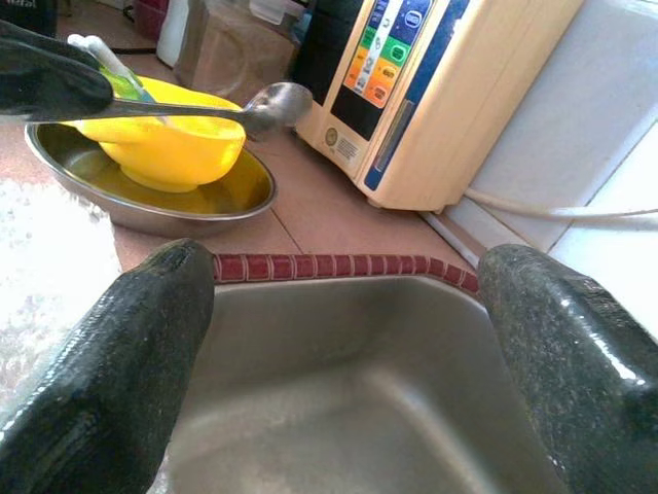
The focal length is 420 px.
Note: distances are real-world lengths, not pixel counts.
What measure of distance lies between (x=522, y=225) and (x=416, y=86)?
0.199m

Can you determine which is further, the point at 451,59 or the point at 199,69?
the point at 199,69

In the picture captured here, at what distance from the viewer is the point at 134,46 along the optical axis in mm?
580

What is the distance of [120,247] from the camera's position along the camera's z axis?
0.230m

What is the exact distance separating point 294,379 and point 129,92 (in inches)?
10.73

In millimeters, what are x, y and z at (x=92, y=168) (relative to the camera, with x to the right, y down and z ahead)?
(-161, -49, 278)

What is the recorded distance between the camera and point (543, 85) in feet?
1.436

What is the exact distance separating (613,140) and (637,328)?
0.408 meters

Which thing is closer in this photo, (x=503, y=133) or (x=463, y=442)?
(x=463, y=442)

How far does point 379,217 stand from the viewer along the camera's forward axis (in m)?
0.432

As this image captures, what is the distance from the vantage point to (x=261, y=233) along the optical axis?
318 mm

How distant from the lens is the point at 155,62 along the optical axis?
572 millimetres

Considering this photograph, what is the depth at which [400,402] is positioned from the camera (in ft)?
1.389

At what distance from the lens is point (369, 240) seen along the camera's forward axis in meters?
0.383

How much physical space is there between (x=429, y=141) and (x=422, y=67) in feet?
0.209

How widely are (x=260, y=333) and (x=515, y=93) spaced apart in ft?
1.093

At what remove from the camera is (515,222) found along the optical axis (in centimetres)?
45.5

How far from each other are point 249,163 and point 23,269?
202mm

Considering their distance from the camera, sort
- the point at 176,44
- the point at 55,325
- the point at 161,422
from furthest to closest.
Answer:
the point at 176,44 → the point at 55,325 → the point at 161,422

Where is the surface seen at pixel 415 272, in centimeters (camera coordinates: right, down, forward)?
(8.0, 3.0, 38.7)

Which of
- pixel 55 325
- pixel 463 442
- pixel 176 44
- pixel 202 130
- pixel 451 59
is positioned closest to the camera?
pixel 55 325

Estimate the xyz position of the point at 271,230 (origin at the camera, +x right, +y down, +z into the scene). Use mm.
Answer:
(-46, -8, 327)

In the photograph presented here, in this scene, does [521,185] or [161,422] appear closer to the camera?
[161,422]
